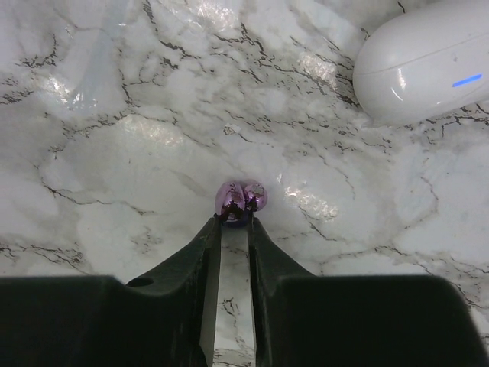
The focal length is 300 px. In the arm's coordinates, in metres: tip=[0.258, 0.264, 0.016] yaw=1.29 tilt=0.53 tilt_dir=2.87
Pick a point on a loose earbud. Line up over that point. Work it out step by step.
Loose earbud: pixel (243, 197)
Where the gripper would land: (234, 224)
Error right in the picture ≈ 0.005 m
Error up in the picture ≈ 0.016 m
Picture right, in the arm's axes = (cos(yaw), sin(yaw)) = (cos(1.29), sin(1.29)) = (0.277, 0.961)
Picture up, in the arm's axes = (-sin(yaw), cos(yaw)) = (-0.961, 0.277)
Move = error right * picture right + error up * picture up = 0.005 * (0.277, 0.961) + 0.016 * (-0.961, 0.277) = (-0.014, 0.009) m
Target = tip + move = (0.258, 0.264) + (-0.014, 0.009) = (0.244, 0.273) m
Distance to move = sqrt((-0.014)^2 + 0.009^2) = 0.017 m
Lined up already (within 0.02 m)? 0.017 < 0.02, so yes
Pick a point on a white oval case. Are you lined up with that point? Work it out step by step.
White oval case: pixel (423, 57)
Where the gripper would land: (234, 224)
Error right in the picture ≈ 0.068 m
Error up in the picture ≈ 0.075 m
Picture right, in the arm's axes = (cos(yaw), sin(yaw)) = (cos(1.29), sin(1.29)) = (0.277, 0.961)
Picture up, in the arm's axes = (-sin(yaw), cos(yaw)) = (-0.961, 0.277)
Move = error right * picture right + error up * picture up = 0.068 * (0.277, 0.961) + 0.075 * (-0.961, 0.277) = (-0.053, 0.086) m
Target = tip + move = (0.258, 0.264) + (-0.053, 0.086) = (0.205, 0.350) m
Distance to move = sqrt((-0.053)^2 + 0.086^2) = 0.101 m
Lined up (within 0.02 m)? 0.101 >= 0.02, so no
